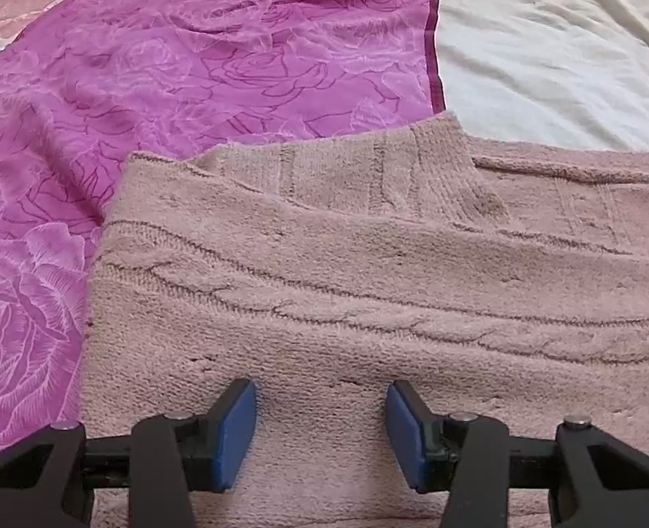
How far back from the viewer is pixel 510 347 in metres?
0.18

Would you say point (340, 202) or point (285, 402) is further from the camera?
point (340, 202)

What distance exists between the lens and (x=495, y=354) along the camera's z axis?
0.17m

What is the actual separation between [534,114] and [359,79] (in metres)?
0.12

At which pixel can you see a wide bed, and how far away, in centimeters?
(195, 67), 34.6 centimeters

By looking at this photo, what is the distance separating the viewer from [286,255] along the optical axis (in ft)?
0.65

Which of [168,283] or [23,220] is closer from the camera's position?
[168,283]

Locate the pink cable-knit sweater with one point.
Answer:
(457,309)

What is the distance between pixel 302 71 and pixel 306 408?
261mm

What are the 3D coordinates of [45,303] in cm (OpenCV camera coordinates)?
(-11.8, 1.6, 19.5)

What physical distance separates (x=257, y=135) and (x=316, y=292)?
0.13 meters

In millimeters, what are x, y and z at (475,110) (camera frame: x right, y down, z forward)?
(97, -99, 314)

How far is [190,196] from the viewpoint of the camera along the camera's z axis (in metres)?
0.21

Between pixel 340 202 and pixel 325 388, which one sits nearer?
pixel 325 388

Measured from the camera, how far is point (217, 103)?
1.021 feet

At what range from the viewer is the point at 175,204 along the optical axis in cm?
20.7

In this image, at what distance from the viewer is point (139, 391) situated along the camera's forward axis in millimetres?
155

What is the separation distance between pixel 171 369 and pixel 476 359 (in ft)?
0.34

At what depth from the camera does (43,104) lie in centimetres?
29.2
